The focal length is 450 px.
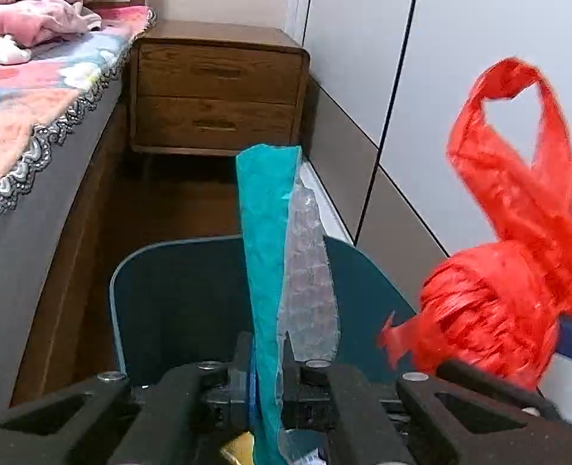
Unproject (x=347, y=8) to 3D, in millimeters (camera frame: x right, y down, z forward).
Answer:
(155, -548, 998)

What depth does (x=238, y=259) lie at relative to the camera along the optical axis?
389mm

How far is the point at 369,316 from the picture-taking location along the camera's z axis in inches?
15.13

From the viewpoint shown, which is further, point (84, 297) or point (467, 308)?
point (84, 297)

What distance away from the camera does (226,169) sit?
1.43m

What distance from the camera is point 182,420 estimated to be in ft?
0.25

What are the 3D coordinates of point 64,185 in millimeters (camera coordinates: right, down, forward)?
(-319, -69, 592)

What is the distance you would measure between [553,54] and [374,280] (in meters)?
0.31

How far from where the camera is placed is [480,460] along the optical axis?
5.9cm

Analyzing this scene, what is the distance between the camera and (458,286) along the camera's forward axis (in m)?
0.17

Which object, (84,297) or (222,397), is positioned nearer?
(222,397)

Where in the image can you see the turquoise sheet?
[266,249]

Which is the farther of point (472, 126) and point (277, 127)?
point (277, 127)

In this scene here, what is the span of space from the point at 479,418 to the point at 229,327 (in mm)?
364

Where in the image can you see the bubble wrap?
(309,291)

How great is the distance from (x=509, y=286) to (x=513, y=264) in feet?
0.04

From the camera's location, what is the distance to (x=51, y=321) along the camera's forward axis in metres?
0.48

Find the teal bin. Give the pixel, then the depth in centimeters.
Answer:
[170,309], 38.2 centimeters

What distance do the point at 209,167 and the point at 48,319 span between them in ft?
3.25

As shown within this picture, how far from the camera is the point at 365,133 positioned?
90.7cm
